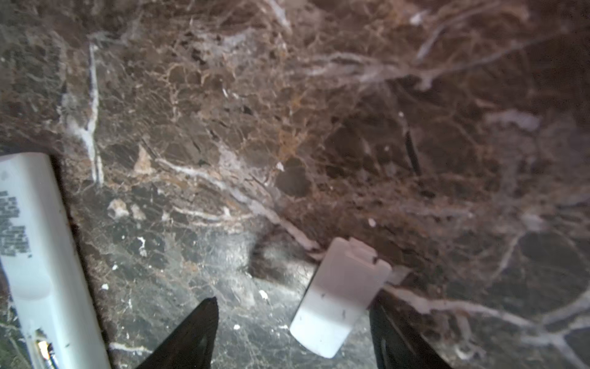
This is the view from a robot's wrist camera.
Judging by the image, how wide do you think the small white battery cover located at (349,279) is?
about 2.6 cm
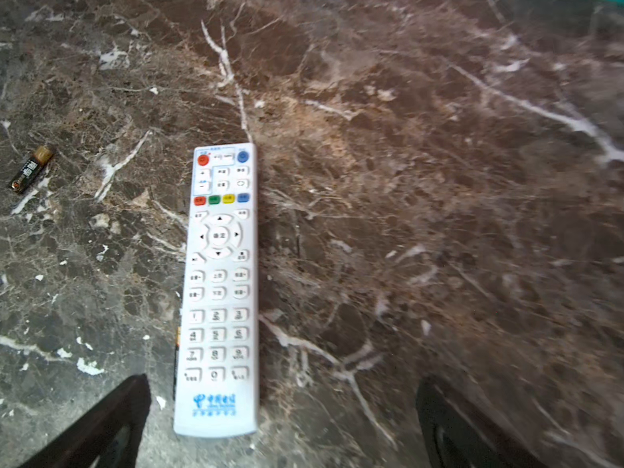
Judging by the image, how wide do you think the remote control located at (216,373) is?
about 5.0 cm
